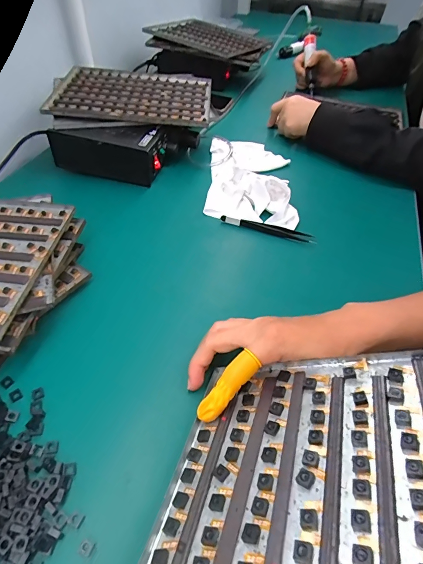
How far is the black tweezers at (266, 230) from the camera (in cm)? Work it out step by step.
Edges: (220, 219), (313, 239)
Physical size across the view ≈ 12.4 cm
Apparent size = √((313 − 220)² + (239 − 219)²) = 95 px
Focal length ≈ 350 px
Depth = focal length × physical size ÷ apparent size = 350 × 12.4 ÷ 95 = 45.7 cm
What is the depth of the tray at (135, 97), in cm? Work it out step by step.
Edges: (52, 91), (210, 103)
Physical size across the view ≈ 26.6 cm
Apparent size = √((210 − 52)² + (103 − 91)²) = 158 px
Depth = focal length × physical size ÷ apparent size = 350 × 26.6 ÷ 158 = 58.9 cm
